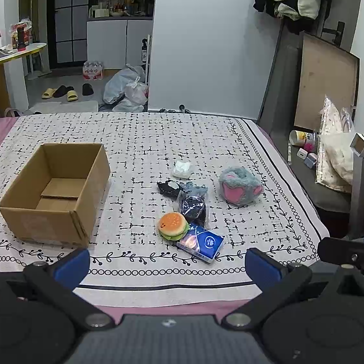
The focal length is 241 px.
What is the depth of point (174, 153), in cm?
66.4
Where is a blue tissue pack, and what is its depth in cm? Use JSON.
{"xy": [201, 242], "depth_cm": 41.8}
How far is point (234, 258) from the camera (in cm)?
42.3
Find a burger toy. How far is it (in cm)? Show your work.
Position in the image: (172, 225)
Edge pixels: (163, 237), (182, 214)
Span in pixels = √((182 − 163)² + (237 − 214)²) = 30 px
Real span ≈ 5.3 cm
Distance from the camera = focal length × real span / span in pixels = 241 × 5.3 / 30 = 42.6 cm
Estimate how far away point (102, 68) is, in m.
2.476
